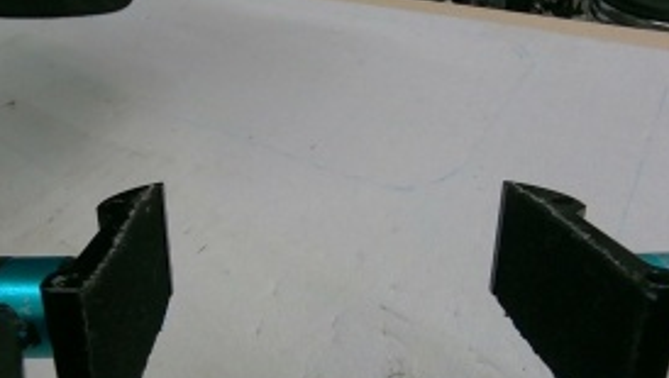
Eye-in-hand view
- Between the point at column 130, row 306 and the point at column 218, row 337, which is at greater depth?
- The point at column 218, row 337.
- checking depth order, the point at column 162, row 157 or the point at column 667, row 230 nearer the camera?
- The point at column 667, row 230.
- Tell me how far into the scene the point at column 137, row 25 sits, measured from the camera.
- Approx. 17.5 in.
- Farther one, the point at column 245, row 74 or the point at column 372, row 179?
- The point at column 245, row 74.
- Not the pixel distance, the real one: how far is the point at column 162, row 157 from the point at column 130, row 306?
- Approx. 8.5 in.
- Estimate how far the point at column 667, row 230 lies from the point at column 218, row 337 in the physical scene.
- Approx. 7.1 in.
